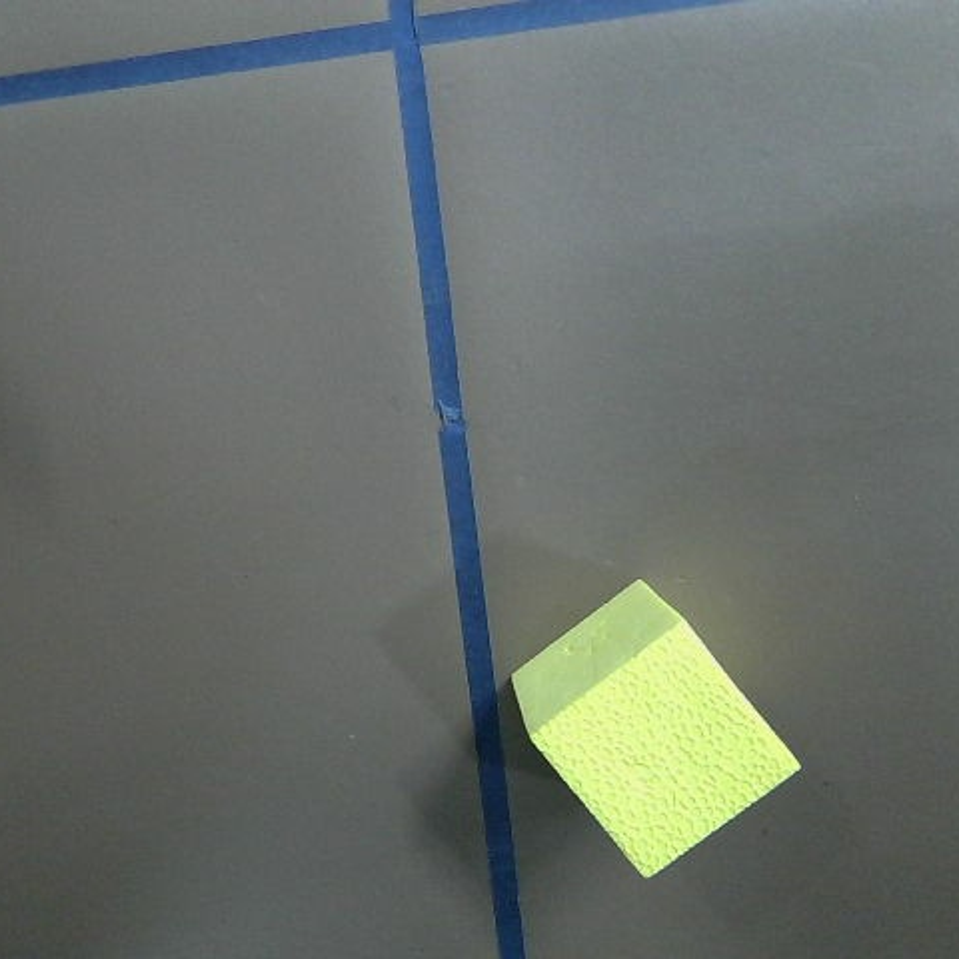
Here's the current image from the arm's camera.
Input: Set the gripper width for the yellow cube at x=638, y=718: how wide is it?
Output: 8.0 cm.
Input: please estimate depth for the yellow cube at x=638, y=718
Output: 28.1 cm.
